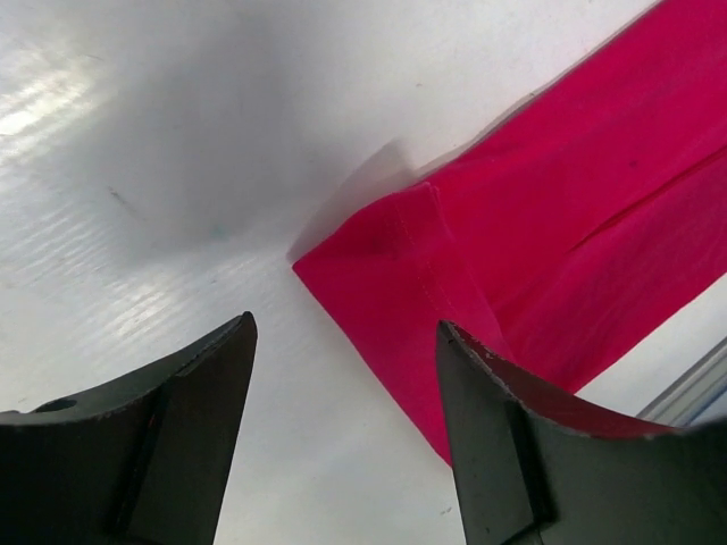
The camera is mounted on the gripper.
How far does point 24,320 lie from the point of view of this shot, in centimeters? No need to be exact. 16 centimeters.
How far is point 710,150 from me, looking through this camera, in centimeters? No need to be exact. 28 centimeters from the camera.
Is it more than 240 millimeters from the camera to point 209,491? No
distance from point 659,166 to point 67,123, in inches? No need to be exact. The distance is about 12 inches.
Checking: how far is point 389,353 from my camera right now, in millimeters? It's about 228 millimeters away.
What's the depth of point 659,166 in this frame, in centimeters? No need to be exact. Its depth is about 27 centimeters.
